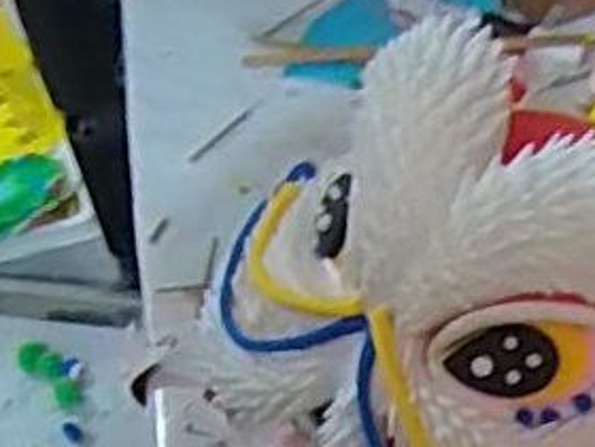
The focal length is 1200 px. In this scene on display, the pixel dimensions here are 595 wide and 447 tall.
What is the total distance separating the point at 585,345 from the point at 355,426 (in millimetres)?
82

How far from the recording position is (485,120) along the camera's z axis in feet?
1.272

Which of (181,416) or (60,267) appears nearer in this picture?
(181,416)

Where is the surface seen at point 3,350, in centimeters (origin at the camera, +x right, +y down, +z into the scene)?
(-22.3, 9.8, 95.7)

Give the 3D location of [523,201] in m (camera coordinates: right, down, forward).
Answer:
(0.068, -0.007, 0.359)

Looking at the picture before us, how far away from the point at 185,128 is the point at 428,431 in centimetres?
32.4

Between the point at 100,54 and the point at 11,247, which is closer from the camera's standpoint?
the point at 100,54

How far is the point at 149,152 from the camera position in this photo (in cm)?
66.0

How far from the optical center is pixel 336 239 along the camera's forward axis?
41.9cm

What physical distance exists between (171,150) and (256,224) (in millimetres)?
178

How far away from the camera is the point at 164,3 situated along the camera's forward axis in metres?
0.766

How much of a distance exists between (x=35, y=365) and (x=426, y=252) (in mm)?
621

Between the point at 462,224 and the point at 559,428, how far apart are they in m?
0.075

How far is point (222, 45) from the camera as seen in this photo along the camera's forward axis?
0.726m

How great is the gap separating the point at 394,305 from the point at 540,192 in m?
0.066

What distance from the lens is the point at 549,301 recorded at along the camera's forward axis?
0.363 m

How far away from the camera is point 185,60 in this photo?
0.719 meters

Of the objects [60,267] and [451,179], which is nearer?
[451,179]

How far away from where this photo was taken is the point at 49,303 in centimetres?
94.7

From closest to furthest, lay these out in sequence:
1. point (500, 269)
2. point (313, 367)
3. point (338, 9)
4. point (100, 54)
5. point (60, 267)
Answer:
1. point (500, 269)
2. point (313, 367)
3. point (338, 9)
4. point (100, 54)
5. point (60, 267)

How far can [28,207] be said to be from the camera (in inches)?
45.82

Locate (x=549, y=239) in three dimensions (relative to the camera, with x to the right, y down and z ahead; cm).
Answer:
(7.6, 0.5, 35.6)

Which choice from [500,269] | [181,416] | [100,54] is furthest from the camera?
[100,54]
